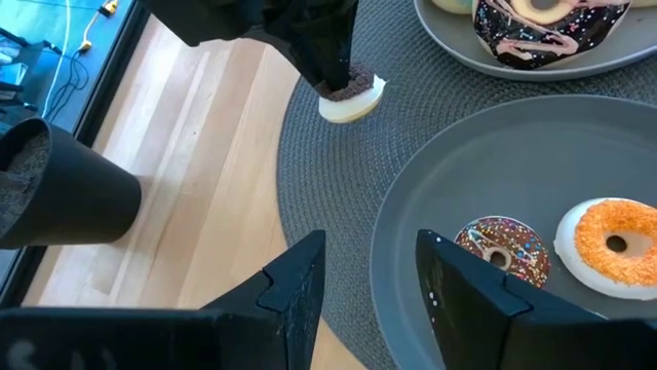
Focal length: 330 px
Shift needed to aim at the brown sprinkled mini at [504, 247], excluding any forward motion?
The move is 3.3in right and 1.4in down.
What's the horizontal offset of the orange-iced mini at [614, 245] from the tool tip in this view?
Looks like 5.3in right.
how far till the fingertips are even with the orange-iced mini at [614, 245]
2.0in from the fingertips.
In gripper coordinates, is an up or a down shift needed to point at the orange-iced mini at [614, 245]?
Shift down.
